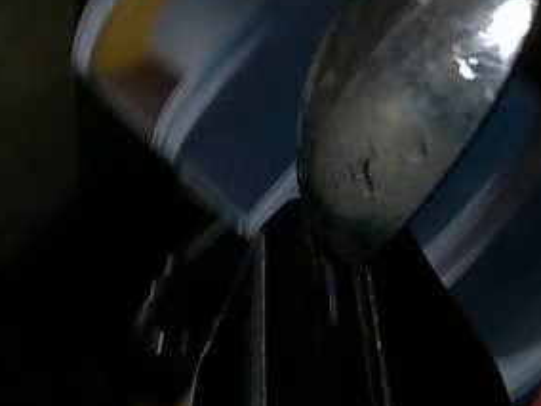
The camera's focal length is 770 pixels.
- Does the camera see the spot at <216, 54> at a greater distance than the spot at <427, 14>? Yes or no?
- Yes.
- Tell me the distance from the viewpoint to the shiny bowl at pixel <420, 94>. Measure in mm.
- 81 millimetres.
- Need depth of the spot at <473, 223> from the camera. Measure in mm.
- 521 millimetres.
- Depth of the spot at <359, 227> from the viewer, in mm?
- 87 millimetres.
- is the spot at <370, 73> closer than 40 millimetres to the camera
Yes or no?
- No.
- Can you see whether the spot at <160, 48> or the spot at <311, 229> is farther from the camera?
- The spot at <160, 48>.
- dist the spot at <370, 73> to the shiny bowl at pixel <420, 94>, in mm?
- 8 millimetres.
